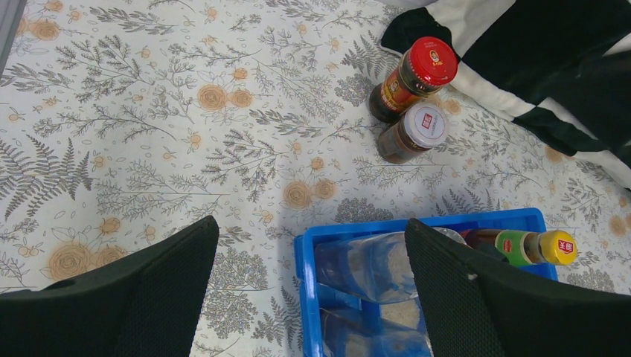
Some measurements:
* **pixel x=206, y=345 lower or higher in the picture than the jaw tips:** lower
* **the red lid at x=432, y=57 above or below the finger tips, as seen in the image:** above
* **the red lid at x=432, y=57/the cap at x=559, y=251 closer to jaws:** cap
